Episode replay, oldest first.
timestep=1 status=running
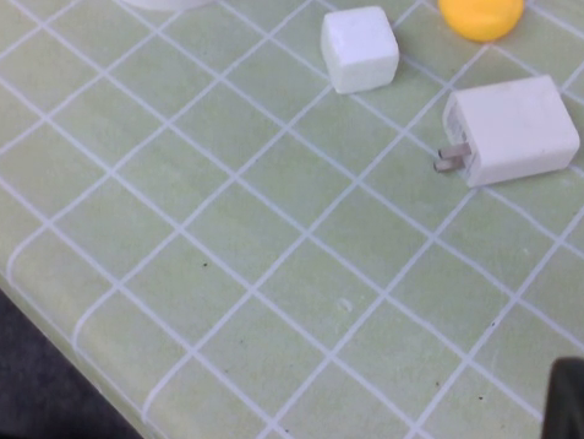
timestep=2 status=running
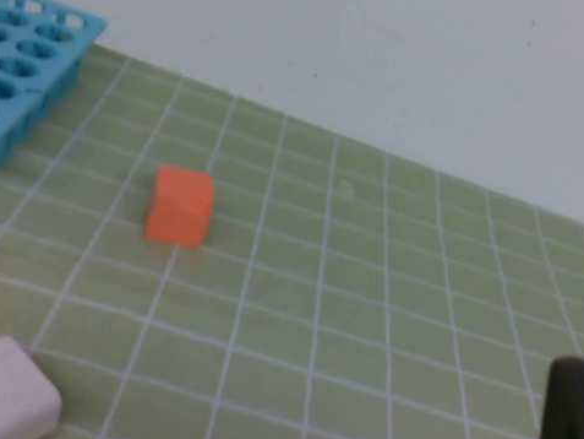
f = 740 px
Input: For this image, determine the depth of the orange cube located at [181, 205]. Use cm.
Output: approximately 46.8 centimeters
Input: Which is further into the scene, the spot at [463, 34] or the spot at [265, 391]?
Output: the spot at [463, 34]
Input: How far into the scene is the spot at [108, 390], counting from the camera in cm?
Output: approximately 37.7 centimeters
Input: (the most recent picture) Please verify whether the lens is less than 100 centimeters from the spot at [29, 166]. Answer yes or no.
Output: yes
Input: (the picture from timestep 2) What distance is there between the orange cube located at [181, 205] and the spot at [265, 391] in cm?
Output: approximately 13.1 centimeters
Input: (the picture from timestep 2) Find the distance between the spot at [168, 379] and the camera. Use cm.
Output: approximately 39.5 centimeters
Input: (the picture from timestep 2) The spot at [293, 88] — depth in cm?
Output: approximately 67.2 centimeters
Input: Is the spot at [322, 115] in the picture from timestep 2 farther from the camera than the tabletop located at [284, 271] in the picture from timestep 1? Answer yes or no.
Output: yes
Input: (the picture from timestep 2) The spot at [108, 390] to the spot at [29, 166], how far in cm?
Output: approximately 19.2 centimeters
